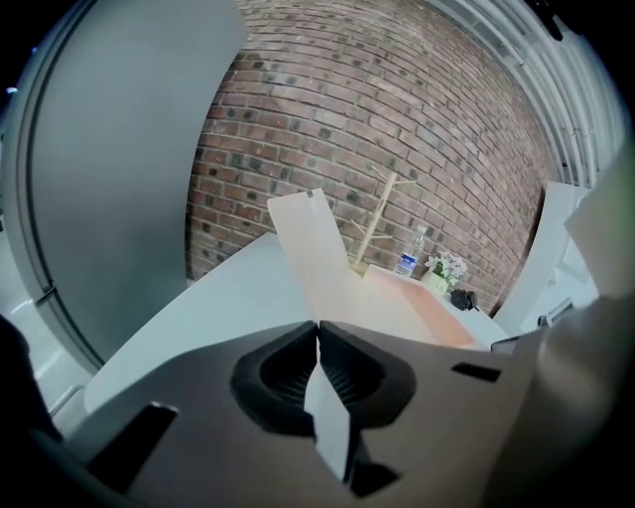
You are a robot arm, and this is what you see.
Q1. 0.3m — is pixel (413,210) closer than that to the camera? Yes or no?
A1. No

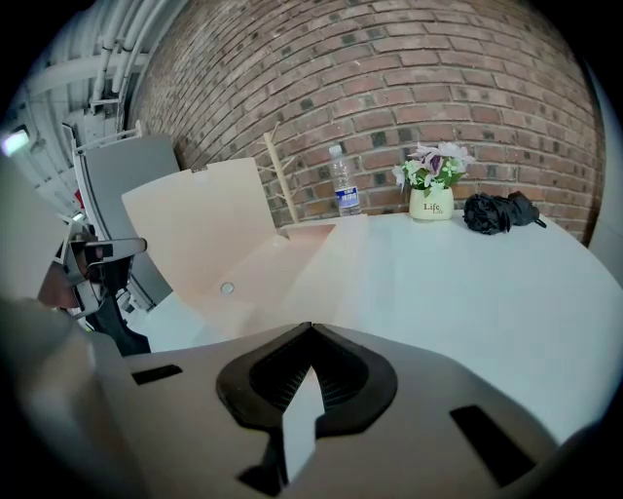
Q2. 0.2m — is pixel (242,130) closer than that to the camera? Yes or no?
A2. No

